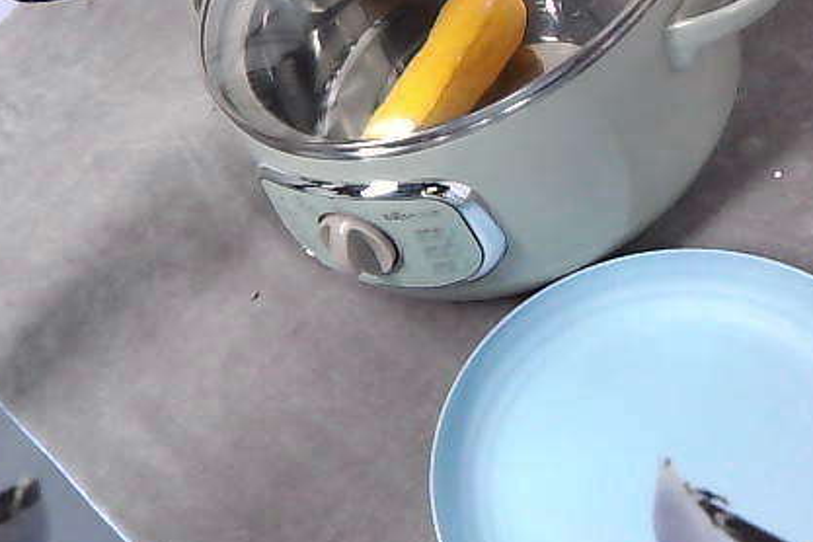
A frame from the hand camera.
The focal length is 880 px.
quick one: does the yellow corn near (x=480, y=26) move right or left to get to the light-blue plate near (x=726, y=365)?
right
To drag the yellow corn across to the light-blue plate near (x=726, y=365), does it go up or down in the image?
down
